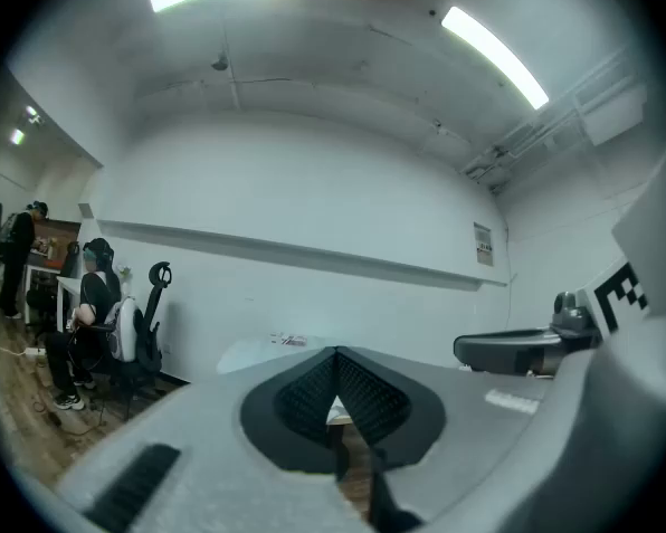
Compute the depth of the surface at [266, 291] in camera coordinates.
Answer:
The depth of the surface at [266, 291] is 1.40 meters.
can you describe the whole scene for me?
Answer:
it's a fisheye view of a white-walled room with bright ceiling lights, seen past a pale gripper with dark textured fingers. on the left, someone in dark clothes sits in an office chair on a wood-look floor, and another person wearing a backpack stands farther back. on the right there's a dark grey device and part of a black and white marker pattern.
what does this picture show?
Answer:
a wide-angle view over a gripper into a white room, with one person sitting and another standing off to the left.
